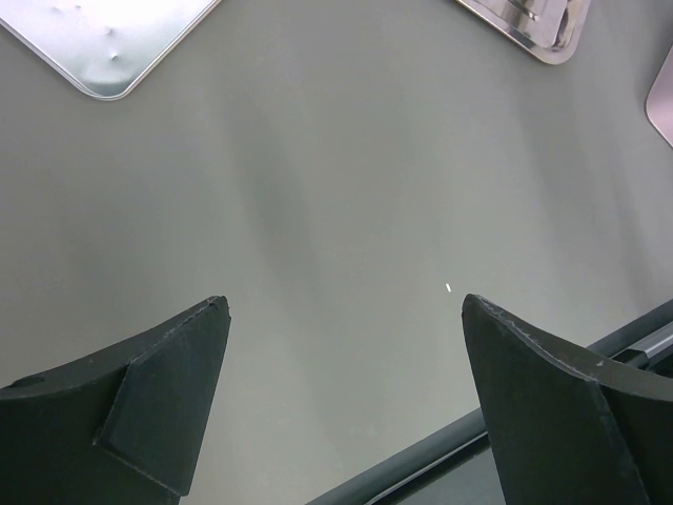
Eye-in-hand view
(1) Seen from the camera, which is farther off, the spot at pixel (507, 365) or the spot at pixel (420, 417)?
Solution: the spot at pixel (420, 417)
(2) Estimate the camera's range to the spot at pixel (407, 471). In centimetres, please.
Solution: approx. 35.6 cm
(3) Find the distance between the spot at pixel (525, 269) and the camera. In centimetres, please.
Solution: approx. 39.4 cm
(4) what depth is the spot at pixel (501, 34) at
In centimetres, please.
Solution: approx. 37.9 cm
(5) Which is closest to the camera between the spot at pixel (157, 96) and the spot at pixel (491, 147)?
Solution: the spot at pixel (157, 96)
